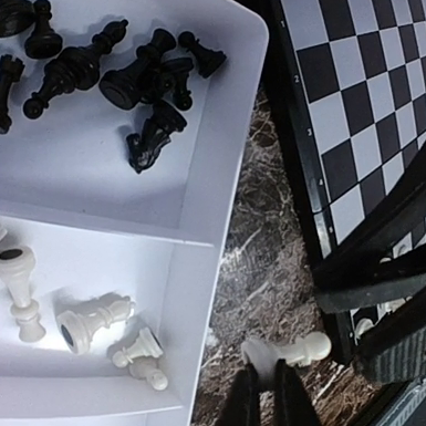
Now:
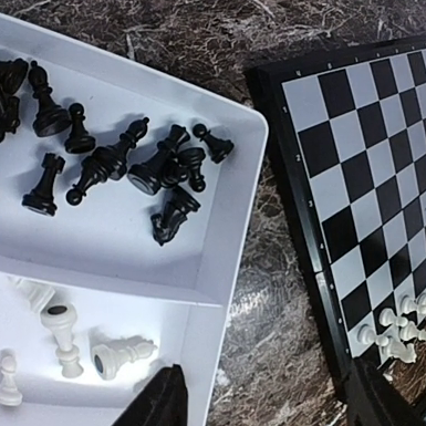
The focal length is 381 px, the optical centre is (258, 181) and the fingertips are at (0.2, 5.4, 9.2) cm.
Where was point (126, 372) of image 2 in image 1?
[99, 338]
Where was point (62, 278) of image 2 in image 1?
[16, 212]
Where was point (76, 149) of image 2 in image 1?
[39, 52]
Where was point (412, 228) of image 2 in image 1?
[410, 170]
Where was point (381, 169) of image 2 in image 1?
[380, 104]
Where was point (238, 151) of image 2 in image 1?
[232, 62]
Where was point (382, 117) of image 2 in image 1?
[381, 49]
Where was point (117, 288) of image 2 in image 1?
[85, 224]
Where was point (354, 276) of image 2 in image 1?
[353, 218]
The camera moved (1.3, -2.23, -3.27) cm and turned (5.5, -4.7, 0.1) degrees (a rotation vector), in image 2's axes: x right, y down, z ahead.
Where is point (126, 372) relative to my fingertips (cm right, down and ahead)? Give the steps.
In image 1: (99, 338)
Lens distortion: too large to triangulate
Estimated depth ≈ 18.8 cm
Right of the camera ≈ -7.5 cm
Down from the camera ≈ 10.8 cm
Offset = (right, down, depth) - fingertips = (-7.5, 10.8, 18.8) - (0.2, 5.4, 9.2) = (-7.7, 5.4, 9.6) cm
Between the fingers? no
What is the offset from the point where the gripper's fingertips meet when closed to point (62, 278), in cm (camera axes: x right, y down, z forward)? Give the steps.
In image 1: (16, 212)
Lens distortion: too large to triangulate
Estimated depth ≈ 15.4 cm
Right of the camera ≈ -8.9 cm
Down from the camera ≈ 4.4 cm
Offset = (right, down, depth) - fingertips = (-8.9, 4.4, 15.4) - (0.2, 5.4, 9.2) = (-9.1, -1.0, 6.2) cm
Between the fingers? no
